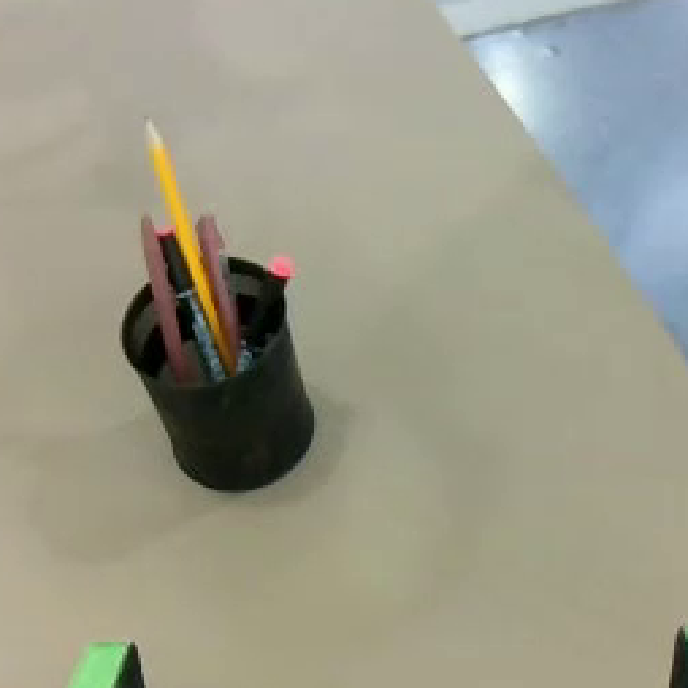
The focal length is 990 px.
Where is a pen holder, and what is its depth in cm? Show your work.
Pixel: (239, 434)
Opposite edges: (153, 403), (294, 356)
Apparent size = sqrt((294 - 153)**2 + (403 - 356)**2) = 149 px
True size ~ 7.3 cm
Distance = focal length * true size / apparent size = 990 * 7.3 / 149 = 48.5 cm
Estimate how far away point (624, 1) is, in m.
2.395
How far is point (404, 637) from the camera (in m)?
0.472
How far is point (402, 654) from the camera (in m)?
0.467
